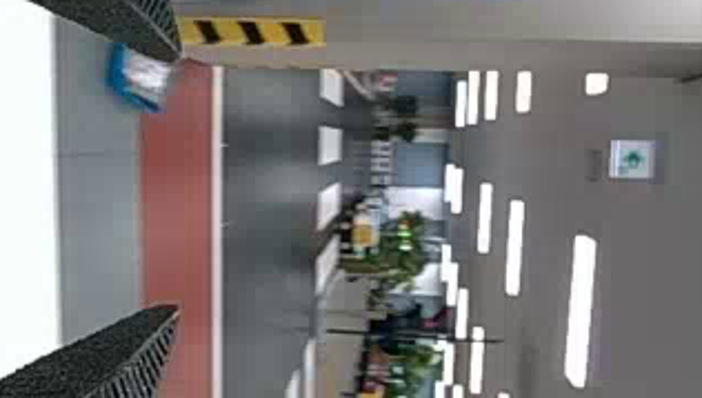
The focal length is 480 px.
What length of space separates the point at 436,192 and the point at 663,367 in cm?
1252.5

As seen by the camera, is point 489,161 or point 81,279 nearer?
point 81,279

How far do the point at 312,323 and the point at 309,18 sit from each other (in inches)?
211.21

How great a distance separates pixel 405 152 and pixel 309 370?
9740 mm

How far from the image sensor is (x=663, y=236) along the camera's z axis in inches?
107.27

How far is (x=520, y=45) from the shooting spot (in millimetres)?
1969

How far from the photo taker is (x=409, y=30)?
1.932m

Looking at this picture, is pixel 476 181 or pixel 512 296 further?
pixel 476 181

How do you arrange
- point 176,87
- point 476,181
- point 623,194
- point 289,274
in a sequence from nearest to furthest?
point 176,87
point 623,194
point 289,274
point 476,181

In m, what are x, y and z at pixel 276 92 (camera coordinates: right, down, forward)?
(-0.673, -0.973, 4.383)

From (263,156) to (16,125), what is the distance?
267.5cm

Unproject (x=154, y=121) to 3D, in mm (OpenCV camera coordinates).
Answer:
(-907, -361, 2247)

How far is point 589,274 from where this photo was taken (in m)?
3.748

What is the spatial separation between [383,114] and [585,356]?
38.428 feet

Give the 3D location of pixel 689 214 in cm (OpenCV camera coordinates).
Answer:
(180.3, 8.4, 247.0)

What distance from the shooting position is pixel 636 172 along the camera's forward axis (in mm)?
2763

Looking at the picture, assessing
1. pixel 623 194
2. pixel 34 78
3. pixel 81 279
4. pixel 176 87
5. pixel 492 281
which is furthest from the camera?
pixel 492 281

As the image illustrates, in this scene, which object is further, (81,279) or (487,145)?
(487,145)

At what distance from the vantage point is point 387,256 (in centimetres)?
914.4

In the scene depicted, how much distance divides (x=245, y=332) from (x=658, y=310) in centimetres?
283.1

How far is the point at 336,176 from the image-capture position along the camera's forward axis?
8.368 metres

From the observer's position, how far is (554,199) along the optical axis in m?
4.754

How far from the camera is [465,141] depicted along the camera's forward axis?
457.30 inches
